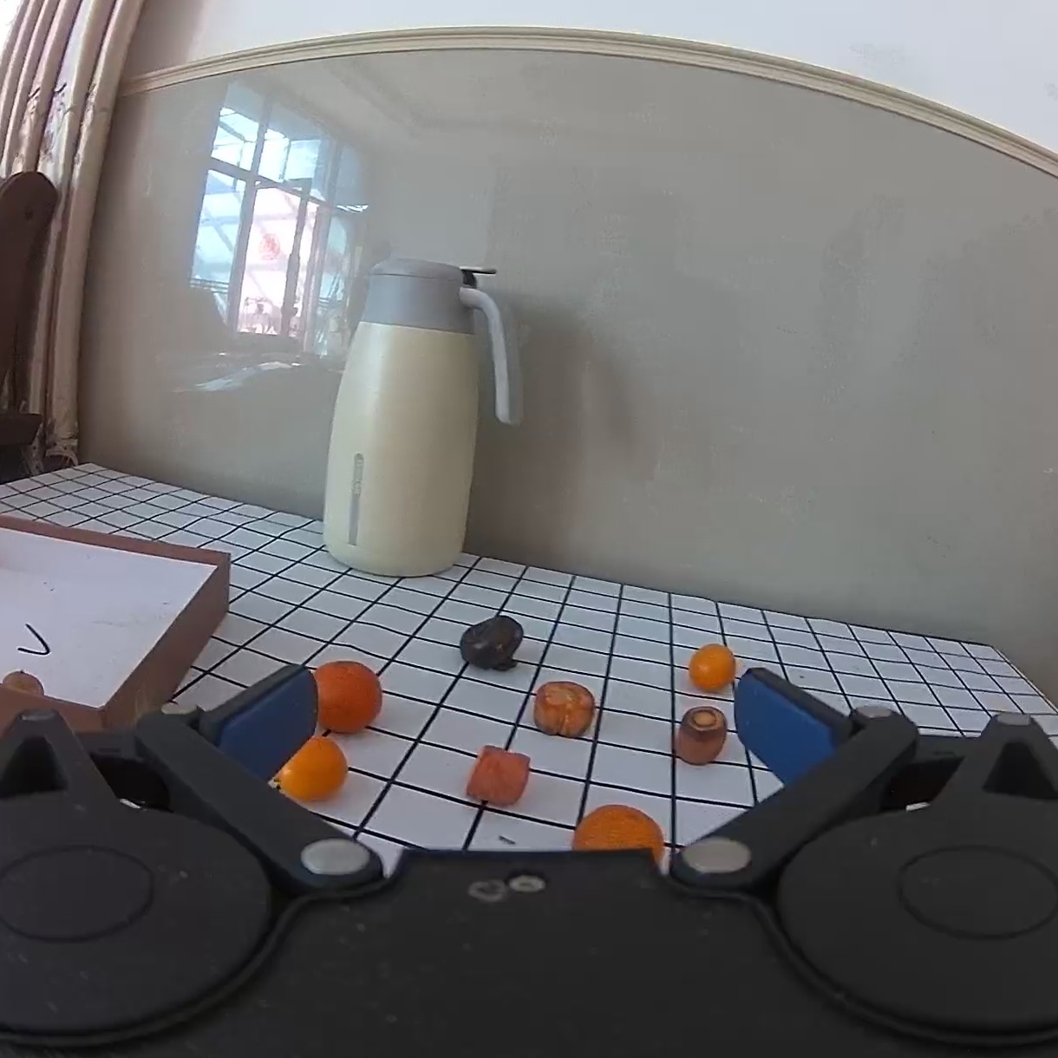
Looking at the image, the small brown fruit at [565, 708] is positioned relative to the cream thermos jug in this vertical direction: down.
the depth move for the cream thermos jug to reach the small brown fruit at [565, 708], relative to the camera, is closer
The small brown fruit at [565, 708], as compared with the small orange fruit at [349, 688], is found further to the right in the image.
The horizontal direction the small brown fruit at [565, 708] must move in the image to reach the cream thermos jug is left.
depth from camera, the cream thermos jug vs the small orange fruit at [349, 688]: farther
The cream thermos jug is the target; the vertical direction the dark fruit at [493, 641] needs to travel in the image is up.
Toward the small orange fruit at [349, 688], the cream thermos jug must move in the image in this vertical direction: down.
